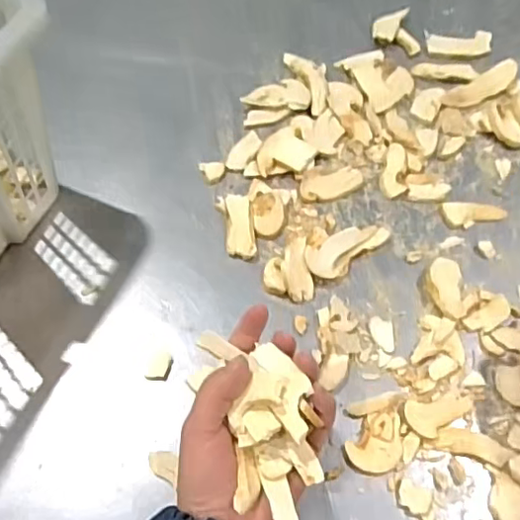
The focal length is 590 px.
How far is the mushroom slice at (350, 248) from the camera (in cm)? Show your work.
Edge pixels: (310, 272), (384, 227)
Actual size ~ 6.7 cm
Size in pixels = sqrt((384 - 310)**2 + (272 - 227)**2) = 87 px
Depth = focal length * actual size / size in pixels = 590 * 6.7 / 87 = 45.4 cm
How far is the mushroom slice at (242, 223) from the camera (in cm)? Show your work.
Edge pixels: (239, 194), (242, 259)
Actual size ~ 5.1 cm
Size in pixels = sqrt((242 - 239)**2 + (259 - 194)**2) = 65 px
Depth = focal length * actual size / size in pixels = 590 * 5.1 / 65 = 46.3 cm
